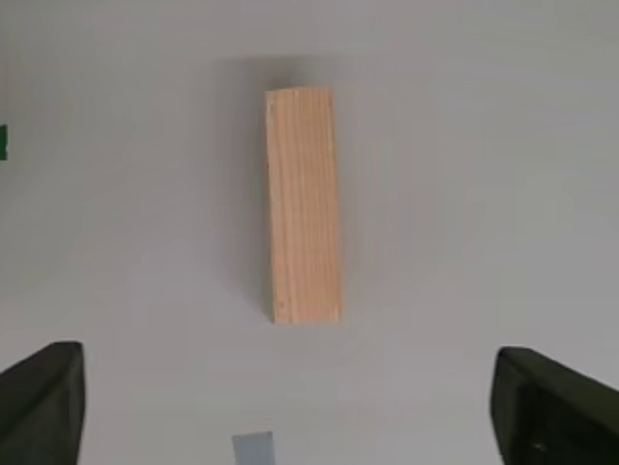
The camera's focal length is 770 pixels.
Please report the distance between the lens and the spot at pixel column 165, row 440. I need it in cm.
45.1
What's the depth of the spot at pixel column 412, row 119 in this frame in cm?
48.1
Camera-to-spot at pixel column 248, row 6 range in cm?
47.3
What's the distance to the spot at pixel column 194, row 0 from the camera position in cm?
46.9
What is the depth value of the spot at pixel column 394, row 222 in cm?
47.6
How far away from the viewer does the spot at pixel column 321, row 422 sit in cm?
46.2
Guess how far the spot at pixel column 471, row 192 is from the lens. I need it in cm.
48.2
